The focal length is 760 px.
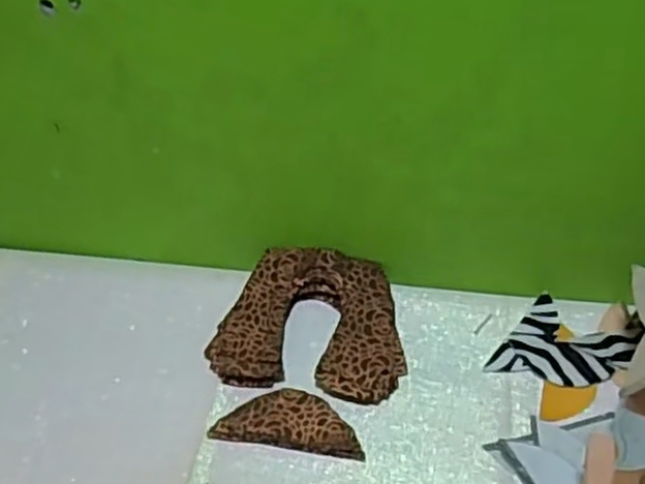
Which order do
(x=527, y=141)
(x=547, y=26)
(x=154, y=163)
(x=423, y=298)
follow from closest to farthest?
1. (x=547, y=26)
2. (x=527, y=141)
3. (x=154, y=163)
4. (x=423, y=298)

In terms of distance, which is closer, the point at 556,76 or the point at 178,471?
the point at 556,76

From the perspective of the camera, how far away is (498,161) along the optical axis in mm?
623

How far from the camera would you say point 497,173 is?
0.63 metres

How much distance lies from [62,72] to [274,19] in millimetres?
190

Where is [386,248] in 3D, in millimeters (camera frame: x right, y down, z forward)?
(60, 6, 713)

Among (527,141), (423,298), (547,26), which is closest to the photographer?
(547,26)

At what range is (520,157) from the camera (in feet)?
2.03

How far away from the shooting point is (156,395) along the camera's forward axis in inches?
27.12

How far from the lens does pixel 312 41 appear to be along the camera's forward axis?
568 mm

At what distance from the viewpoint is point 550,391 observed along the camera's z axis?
2.170 ft

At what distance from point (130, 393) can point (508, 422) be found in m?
0.34

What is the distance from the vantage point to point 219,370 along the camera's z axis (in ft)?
2.23

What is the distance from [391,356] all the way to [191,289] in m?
0.22

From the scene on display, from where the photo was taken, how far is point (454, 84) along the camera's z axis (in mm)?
576

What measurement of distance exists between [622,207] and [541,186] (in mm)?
73

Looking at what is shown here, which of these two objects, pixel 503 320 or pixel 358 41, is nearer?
pixel 358 41

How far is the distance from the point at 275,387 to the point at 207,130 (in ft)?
0.77

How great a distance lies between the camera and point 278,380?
27.01 inches

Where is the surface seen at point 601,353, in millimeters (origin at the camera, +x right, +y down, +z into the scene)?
(250, 100, 680)

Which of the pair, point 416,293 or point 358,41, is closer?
point 358,41

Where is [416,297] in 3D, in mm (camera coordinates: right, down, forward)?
(92, 54, 747)

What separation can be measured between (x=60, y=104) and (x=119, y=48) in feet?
0.30
